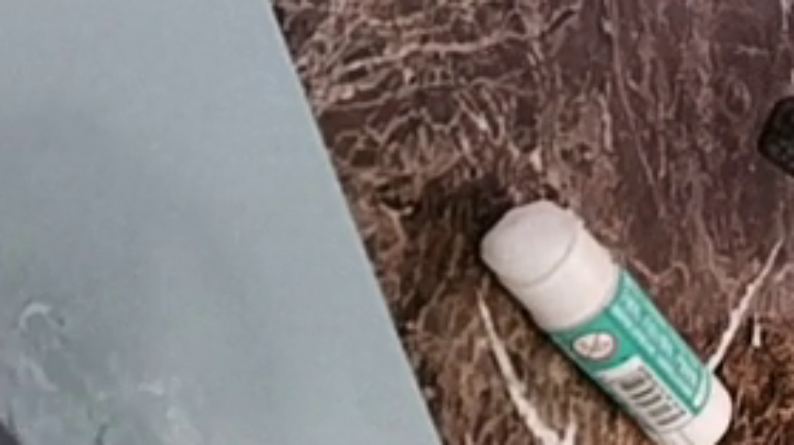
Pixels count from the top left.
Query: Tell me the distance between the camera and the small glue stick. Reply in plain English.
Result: The small glue stick appears at a camera distance of 201 mm.
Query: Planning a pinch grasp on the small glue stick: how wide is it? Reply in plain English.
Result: The true width of the small glue stick is 22 mm.
